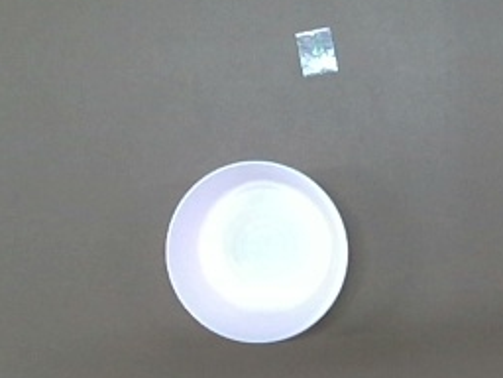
(1) Tell me how far it is between the small white scrap seen at x=317, y=48 and the white bowl seen at x=256, y=235.
Solution: 13.6 cm.
(2) Does the white bowl seen at x=256, y=235 measure less than 20 cm from side to side?
Solution: Yes.
(3) What distance separates the white bowl seen at x=256, y=235 from the camera?
Solution: 54.0 cm.
